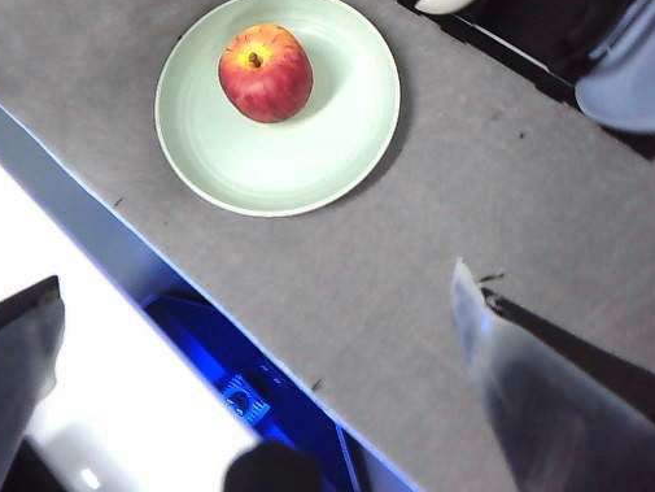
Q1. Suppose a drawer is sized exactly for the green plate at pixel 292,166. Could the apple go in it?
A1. yes

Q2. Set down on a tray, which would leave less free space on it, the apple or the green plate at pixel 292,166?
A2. the green plate

